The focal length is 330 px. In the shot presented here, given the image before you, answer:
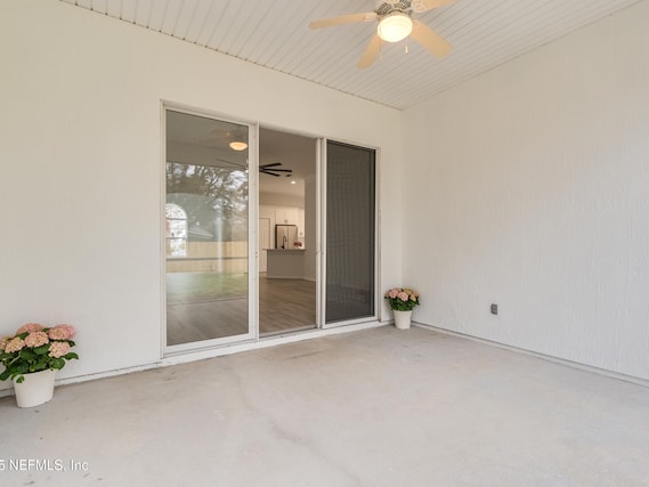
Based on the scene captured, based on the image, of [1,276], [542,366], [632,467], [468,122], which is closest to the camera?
[632,467]

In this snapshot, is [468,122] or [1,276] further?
[468,122]

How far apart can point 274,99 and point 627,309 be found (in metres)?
3.90

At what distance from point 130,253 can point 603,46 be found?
4503mm

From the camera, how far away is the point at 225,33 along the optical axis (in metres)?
3.04

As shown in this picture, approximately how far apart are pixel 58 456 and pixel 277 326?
8.44 ft

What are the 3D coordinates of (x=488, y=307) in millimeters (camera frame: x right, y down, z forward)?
(1875, 727, 3678)

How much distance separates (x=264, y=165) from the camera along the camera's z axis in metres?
7.26

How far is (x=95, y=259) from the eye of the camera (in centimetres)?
272

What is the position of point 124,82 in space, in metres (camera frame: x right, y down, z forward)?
(-1.73, -1.40, 2.85)

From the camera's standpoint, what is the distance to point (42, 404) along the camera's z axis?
2.29m

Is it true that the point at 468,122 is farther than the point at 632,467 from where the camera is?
Yes

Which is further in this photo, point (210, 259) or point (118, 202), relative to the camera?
point (210, 259)

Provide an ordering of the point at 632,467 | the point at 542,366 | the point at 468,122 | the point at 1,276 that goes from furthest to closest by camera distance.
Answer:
1. the point at 468,122
2. the point at 542,366
3. the point at 1,276
4. the point at 632,467

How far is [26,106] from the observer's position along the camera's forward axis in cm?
250

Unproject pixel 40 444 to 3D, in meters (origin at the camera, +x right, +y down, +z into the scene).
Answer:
(-1.60, 1.13, 1.86)

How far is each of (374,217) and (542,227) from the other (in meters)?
2.03

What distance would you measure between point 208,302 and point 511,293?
323cm

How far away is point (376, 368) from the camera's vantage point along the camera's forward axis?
2.95m

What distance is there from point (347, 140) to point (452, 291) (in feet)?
7.74

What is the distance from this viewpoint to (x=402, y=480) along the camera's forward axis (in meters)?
1.56

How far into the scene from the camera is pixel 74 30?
267cm

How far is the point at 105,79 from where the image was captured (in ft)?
9.07
